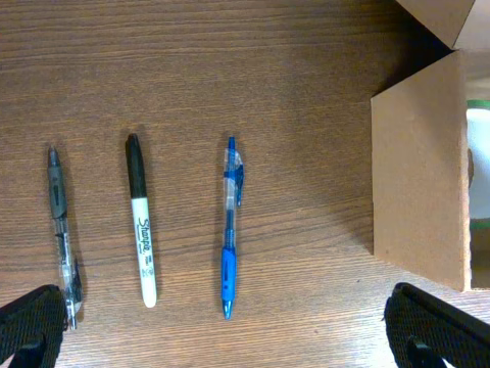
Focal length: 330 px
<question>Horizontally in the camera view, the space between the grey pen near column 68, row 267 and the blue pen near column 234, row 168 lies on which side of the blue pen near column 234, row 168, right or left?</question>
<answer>left</answer>
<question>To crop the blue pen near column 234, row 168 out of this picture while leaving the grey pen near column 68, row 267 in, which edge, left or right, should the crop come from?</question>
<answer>right</answer>
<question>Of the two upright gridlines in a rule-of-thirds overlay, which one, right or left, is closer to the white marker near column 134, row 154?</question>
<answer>left</answer>
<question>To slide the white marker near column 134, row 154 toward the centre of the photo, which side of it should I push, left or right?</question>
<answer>left</answer>
